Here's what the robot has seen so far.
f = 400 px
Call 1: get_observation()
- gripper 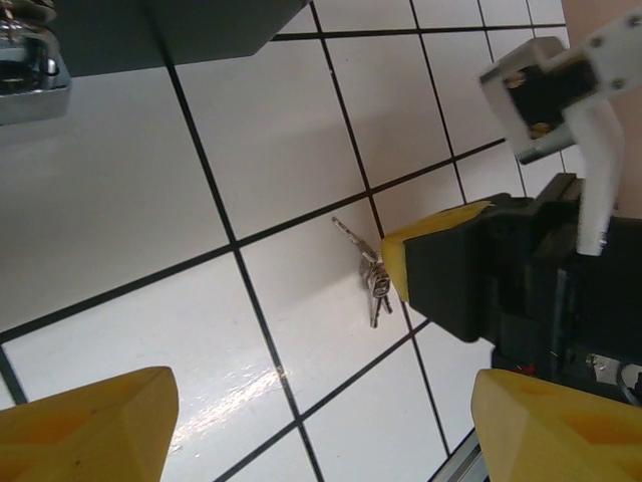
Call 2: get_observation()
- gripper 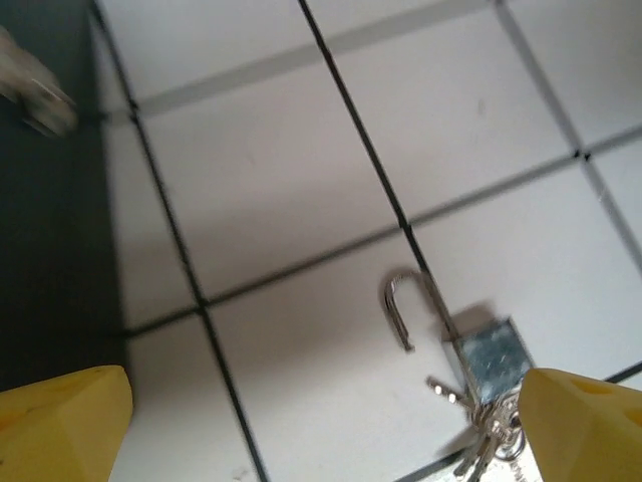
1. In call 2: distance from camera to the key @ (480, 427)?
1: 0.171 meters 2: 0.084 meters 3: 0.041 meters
1
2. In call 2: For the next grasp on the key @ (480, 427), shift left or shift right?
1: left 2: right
2
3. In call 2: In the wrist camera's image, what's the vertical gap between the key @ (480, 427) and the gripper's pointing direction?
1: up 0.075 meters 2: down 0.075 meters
2
